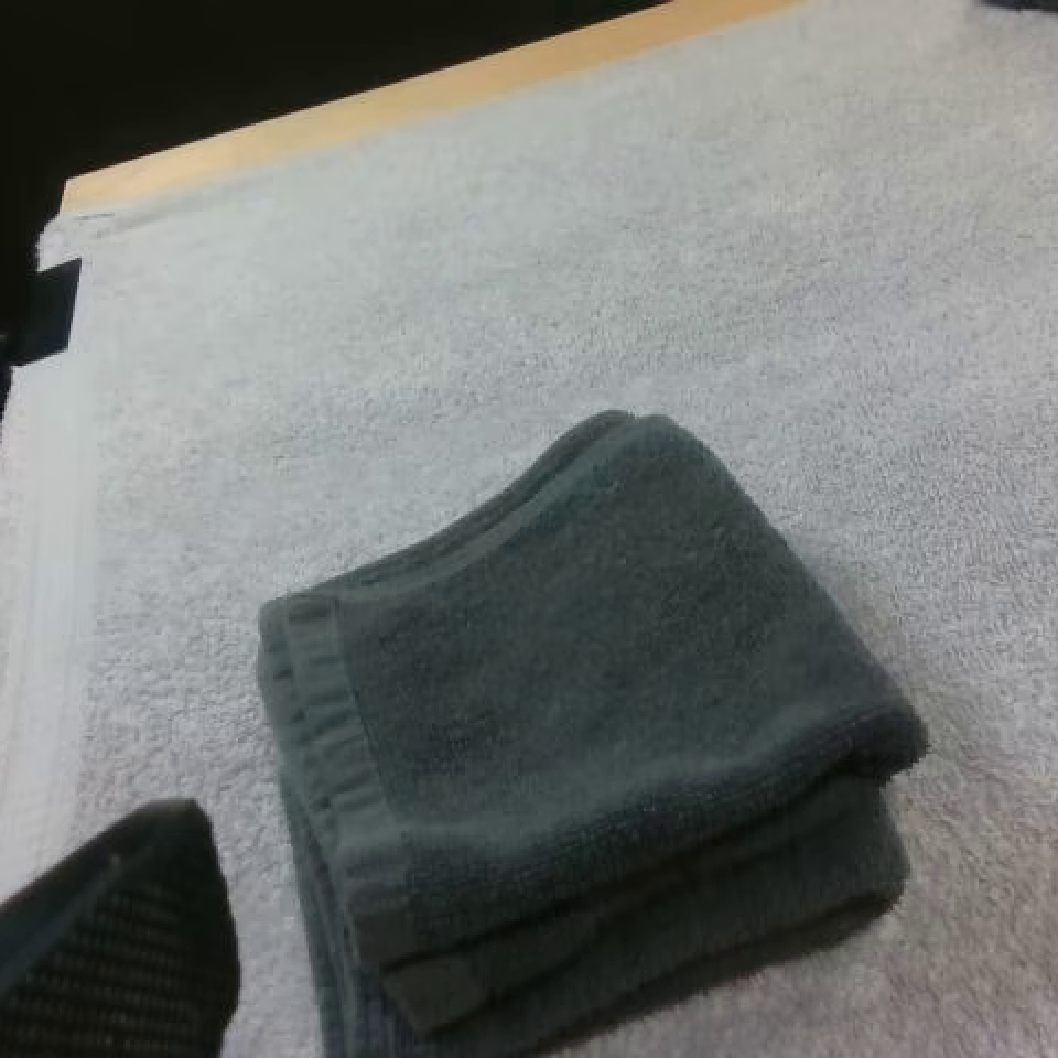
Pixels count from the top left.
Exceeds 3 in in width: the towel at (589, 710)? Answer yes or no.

Yes

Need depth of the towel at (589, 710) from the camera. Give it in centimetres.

33.6 cm

